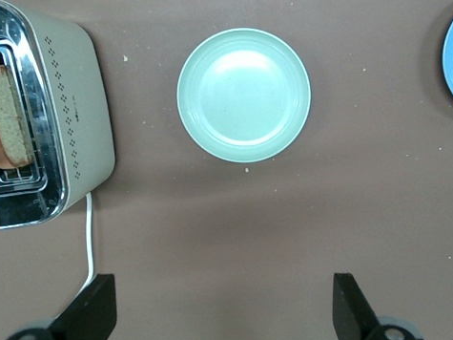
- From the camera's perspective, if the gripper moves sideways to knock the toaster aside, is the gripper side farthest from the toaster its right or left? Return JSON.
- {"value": "right"}
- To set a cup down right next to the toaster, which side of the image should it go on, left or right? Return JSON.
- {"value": "left"}
